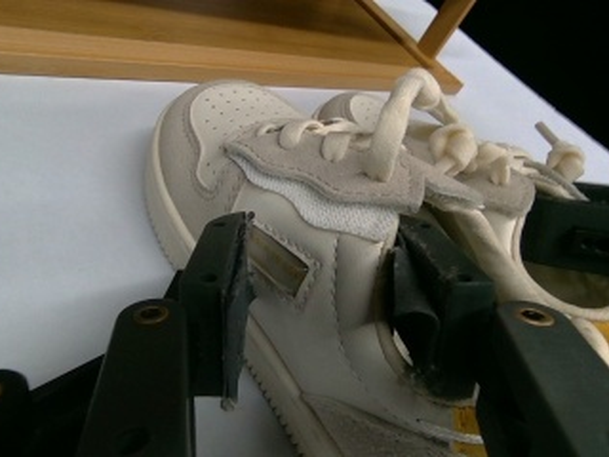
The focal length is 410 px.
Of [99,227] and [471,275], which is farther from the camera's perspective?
[99,227]

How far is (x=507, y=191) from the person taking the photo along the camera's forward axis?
0.123 meters

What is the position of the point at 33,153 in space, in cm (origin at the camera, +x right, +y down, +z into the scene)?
(-9.8, -2.7, 14.2)

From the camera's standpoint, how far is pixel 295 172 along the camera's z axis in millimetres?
99

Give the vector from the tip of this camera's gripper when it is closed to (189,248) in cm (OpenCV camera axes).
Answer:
(-3.7, -0.1, 0.2)

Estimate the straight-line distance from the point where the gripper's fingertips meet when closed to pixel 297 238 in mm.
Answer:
20

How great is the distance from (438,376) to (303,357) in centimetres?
2.9

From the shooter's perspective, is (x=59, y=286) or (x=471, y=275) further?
(x=59, y=286)

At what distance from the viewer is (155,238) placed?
14.2 cm

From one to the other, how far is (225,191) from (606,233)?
107 millimetres

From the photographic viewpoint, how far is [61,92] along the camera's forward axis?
166mm

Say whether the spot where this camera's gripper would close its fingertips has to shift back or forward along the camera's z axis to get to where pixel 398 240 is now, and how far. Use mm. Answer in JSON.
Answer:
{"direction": "back", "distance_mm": 18}

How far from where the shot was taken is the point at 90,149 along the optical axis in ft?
0.504

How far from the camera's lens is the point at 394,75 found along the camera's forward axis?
0.999 ft

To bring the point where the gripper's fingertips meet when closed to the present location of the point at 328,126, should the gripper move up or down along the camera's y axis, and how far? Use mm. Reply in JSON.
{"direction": "up", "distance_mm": 37}

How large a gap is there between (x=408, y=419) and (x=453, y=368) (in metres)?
0.015

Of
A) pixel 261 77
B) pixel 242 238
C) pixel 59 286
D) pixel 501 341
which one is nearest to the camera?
pixel 501 341

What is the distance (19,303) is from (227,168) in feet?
0.226

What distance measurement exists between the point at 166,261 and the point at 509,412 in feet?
0.350

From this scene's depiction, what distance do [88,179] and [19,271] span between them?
4.3cm

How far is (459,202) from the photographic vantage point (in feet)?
0.339

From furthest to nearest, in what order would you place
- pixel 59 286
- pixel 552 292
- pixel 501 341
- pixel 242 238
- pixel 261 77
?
1. pixel 261 77
2. pixel 552 292
3. pixel 59 286
4. pixel 242 238
5. pixel 501 341

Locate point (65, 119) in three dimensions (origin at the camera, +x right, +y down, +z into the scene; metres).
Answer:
(-0.095, -0.044, 0.158)

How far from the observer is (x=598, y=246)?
0.406 ft

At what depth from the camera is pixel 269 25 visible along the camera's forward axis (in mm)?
280

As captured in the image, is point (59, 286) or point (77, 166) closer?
point (59, 286)

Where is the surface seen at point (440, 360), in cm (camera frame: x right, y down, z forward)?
(2.4, 2.4, 7.6)
